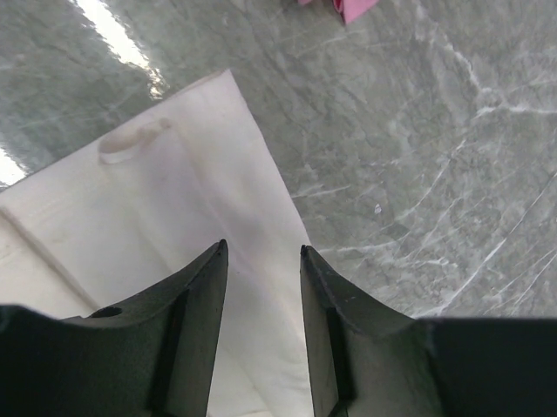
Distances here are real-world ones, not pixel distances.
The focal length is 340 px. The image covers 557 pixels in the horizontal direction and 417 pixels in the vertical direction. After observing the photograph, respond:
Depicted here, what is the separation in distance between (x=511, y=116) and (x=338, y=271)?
0.640ft

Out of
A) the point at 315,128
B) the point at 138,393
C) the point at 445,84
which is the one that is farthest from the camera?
the point at 445,84

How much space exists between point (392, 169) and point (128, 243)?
0.596 feet

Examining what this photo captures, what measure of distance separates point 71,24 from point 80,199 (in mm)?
79

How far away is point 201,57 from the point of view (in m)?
0.173

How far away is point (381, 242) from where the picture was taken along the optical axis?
0.868ft

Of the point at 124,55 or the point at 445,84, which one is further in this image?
the point at 445,84

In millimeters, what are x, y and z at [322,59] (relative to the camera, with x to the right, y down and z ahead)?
(26, -87, 200)

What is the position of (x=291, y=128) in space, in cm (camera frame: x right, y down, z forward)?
(0.8, -4.8, 20.5)

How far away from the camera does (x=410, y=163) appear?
25.2 centimetres

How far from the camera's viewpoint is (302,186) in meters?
0.220

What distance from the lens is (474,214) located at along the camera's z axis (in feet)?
0.990

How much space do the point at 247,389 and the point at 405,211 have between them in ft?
0.596

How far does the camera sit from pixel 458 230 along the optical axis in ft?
0.980

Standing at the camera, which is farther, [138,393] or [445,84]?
[445,84]

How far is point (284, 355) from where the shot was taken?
10.15 inches

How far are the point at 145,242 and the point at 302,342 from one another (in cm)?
14.4

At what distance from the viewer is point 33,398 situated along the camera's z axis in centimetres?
3.8

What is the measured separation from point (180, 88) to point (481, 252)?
0.998 feet

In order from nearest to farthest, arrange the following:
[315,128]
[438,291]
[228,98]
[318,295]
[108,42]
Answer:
[318,295] → [108,42] → [228,98] → [315,128] → [438,291]

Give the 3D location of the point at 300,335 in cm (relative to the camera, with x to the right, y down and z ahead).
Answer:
(1.7, 9.7, 25.7)

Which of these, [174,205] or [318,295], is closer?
[318,295]

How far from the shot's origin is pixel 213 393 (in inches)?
9.43
